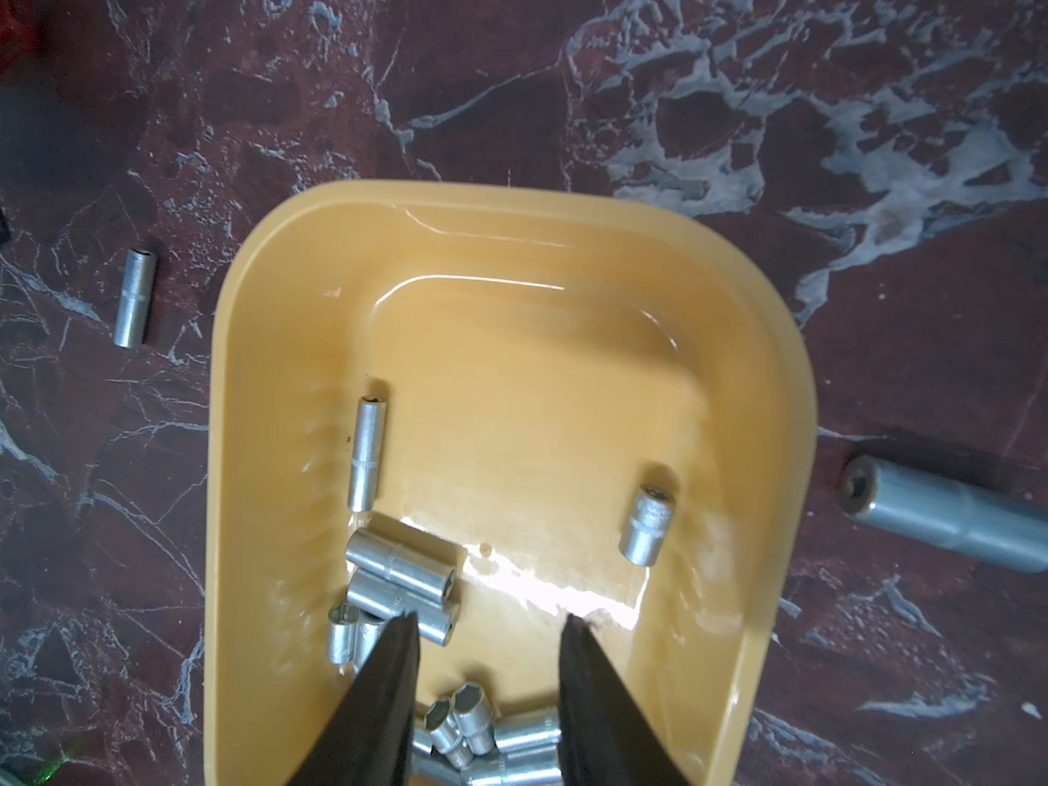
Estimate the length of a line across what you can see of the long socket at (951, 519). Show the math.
Real span: about 2.0 cm
Edge pixels: (942, 548), (963, 482)
Span in the image = sqrt((963 - 942)^2 + (548 - 482)^2) = 69 px
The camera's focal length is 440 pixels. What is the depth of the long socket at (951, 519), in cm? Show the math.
Distance from the camera = focal length * real span / span in the image = 440 * 2.0 / 69 = 12.8 cm
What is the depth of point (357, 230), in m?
0.14
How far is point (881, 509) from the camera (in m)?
0.13
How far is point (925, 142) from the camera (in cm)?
13.5
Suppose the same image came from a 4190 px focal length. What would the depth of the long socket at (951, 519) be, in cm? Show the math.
Distance from the camera = focal length * real span / span in the image = 4190 * 2.0 / 69 = 121.4 cm
